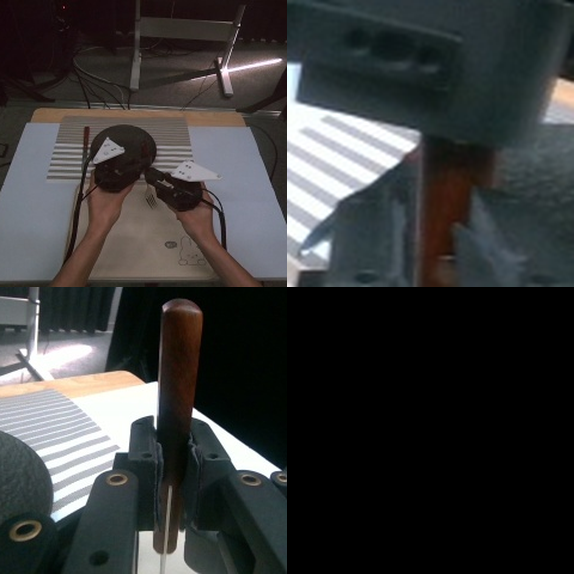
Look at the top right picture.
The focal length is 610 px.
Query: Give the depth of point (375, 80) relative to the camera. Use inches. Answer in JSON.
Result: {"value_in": 3.1}
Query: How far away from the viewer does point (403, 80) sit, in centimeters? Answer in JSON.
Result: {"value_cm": 7.7}
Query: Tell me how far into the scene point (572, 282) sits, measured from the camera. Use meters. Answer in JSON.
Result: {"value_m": 0.072}
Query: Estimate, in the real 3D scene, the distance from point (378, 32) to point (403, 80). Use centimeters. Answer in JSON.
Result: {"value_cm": 0.7}
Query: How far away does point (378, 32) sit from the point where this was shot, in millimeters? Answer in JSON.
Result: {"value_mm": 76}
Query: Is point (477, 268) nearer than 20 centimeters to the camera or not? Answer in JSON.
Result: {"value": true}
